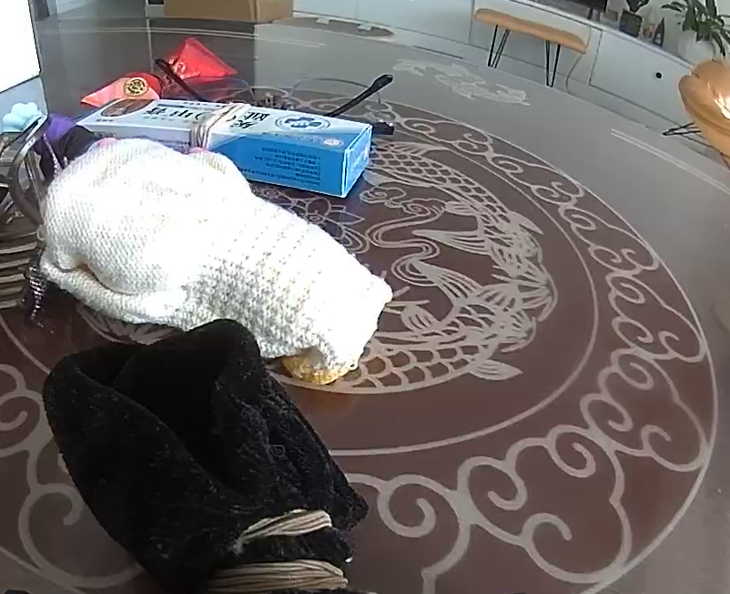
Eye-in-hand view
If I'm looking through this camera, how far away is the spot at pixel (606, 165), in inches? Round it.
14
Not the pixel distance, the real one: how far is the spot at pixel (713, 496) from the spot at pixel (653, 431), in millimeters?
30
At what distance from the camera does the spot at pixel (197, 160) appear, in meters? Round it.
0.17
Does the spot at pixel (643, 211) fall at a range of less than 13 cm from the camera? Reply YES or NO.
NO
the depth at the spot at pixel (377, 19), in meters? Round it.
2.69
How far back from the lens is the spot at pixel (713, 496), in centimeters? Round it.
15
